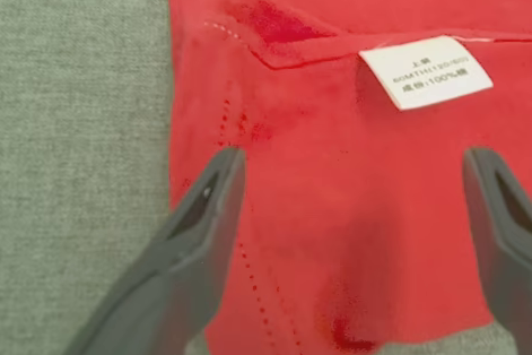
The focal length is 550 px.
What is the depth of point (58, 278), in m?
0.122
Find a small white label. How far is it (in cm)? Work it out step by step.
Pixel: (426, 70)
Endpoints: (380, 81), (477, 62)
Size in pixels = √((477 - 380)² + (81 - 62)²) = 99 px
Real size ≈ 2.7 cm
Distance = focal length × real size / size in pixels = 550 × 2.7 / 99 = 15.0 cm
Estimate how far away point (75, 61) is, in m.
0.149
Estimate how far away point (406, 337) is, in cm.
13.1
